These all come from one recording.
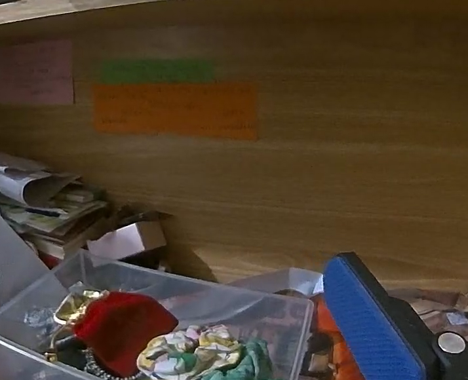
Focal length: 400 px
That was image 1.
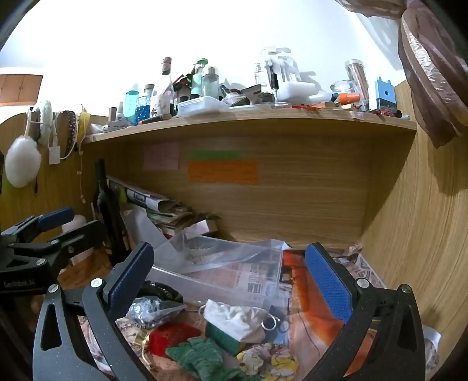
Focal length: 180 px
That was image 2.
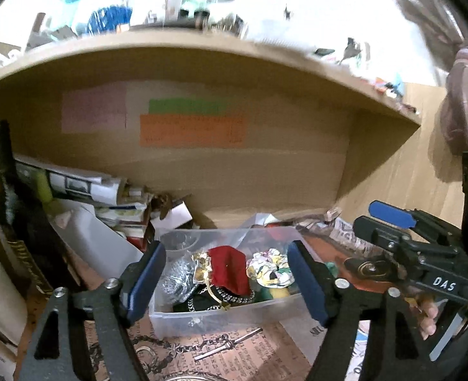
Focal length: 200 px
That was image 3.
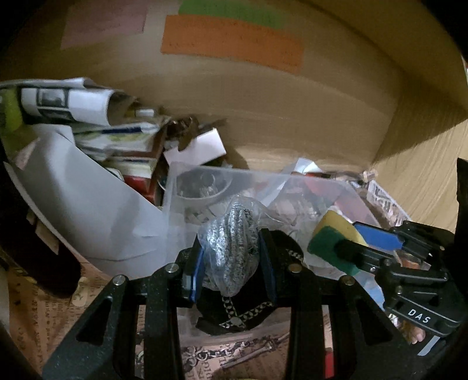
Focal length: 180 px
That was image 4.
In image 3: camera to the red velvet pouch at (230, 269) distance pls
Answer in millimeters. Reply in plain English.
The distance between the lens and the red velvet pouch at (230, 269) is 248 millimetres.
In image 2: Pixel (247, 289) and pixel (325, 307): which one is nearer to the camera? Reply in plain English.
Checking pixel (247, 289) against pixel (325, 307), the one with less depth is pixel (325, 307).
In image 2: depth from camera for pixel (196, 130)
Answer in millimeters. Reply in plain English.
Pixel (196, 130) sits 344 millimetres from the camera.
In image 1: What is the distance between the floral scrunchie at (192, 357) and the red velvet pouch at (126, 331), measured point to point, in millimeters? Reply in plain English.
The estimated distance from the red velvet pouch at (126, 331) to the floral scrunchie at (192, 357) is 76 millimetres.
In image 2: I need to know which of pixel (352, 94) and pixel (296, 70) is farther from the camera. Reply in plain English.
Between pixel (296, 70) and pixel (352, 94), the one that lies farther from the camera is pixel (296, 70).
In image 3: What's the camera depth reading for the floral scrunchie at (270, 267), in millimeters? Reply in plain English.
From where the picture was taken, the floral scrunchie at (270, 267) is about 250 millimetres away.
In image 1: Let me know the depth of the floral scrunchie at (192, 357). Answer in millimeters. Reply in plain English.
In camera coordinates, the floral scrunchie at (192, 357) has a depth of 273 millimetres.
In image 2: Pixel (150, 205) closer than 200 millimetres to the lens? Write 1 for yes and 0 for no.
0
